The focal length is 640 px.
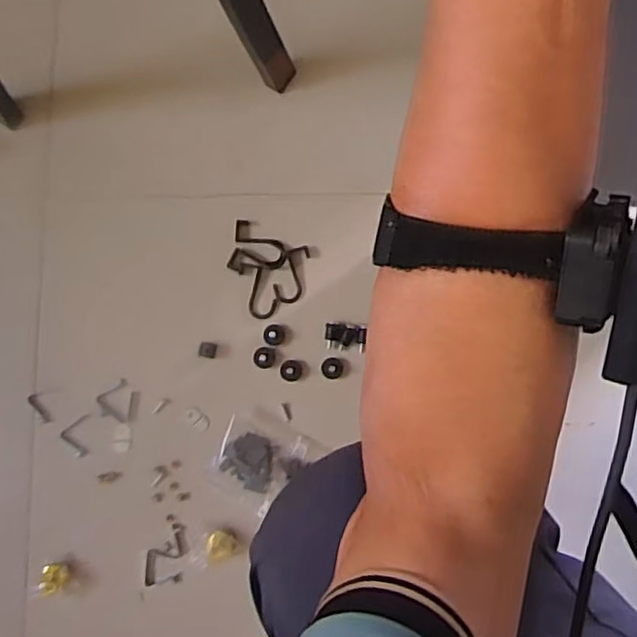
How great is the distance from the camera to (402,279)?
9.28 inches

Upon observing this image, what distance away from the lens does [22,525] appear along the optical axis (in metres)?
0.63

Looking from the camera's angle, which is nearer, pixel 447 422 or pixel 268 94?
pixel 447 422

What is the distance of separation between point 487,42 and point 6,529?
2.072 feet

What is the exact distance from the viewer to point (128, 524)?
626mm

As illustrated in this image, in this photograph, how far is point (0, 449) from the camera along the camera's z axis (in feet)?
2.10

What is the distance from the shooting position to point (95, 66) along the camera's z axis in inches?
26.36

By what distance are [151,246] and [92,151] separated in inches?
4.69

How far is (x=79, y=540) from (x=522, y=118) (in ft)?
1.94

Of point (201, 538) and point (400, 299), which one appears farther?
point (201, 538)

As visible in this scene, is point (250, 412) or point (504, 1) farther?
point (250, 412)

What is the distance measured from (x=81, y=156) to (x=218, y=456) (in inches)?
13.31

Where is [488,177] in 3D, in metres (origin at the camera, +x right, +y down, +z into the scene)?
(0.055, -0.046, 0.209)

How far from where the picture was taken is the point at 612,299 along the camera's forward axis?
20.8 centimetres

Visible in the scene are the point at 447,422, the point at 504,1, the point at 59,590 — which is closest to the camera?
the point at 504,1

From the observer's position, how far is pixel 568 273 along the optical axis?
20.9 cm

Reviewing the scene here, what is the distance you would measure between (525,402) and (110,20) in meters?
0.62

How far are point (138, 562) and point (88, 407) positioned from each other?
159 millimetres

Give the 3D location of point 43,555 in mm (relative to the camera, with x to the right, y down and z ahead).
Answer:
(-267, 230, 625)

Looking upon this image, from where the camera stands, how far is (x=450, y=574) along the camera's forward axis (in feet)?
0.77

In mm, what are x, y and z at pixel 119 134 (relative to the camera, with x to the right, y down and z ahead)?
(-206, -191, 666)

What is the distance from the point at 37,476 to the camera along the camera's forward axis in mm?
641

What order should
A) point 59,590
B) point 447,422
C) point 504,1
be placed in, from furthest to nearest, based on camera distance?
point 59,590 → point 447,422 → point 504,1
